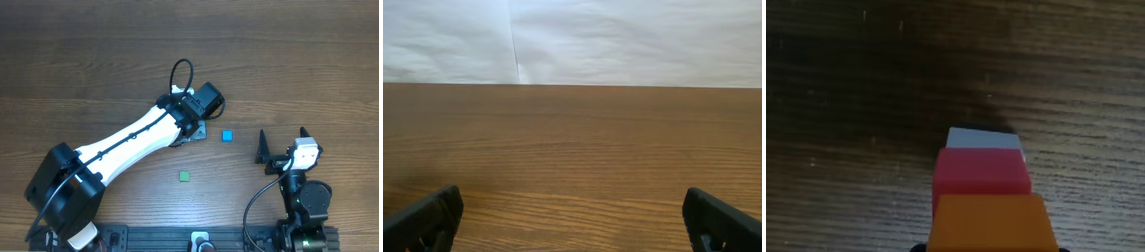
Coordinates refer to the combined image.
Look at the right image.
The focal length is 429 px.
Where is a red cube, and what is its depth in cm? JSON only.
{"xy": [979, 172], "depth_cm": 11.1}
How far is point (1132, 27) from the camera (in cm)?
15.5
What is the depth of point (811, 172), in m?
0.163
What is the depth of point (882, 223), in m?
0.168
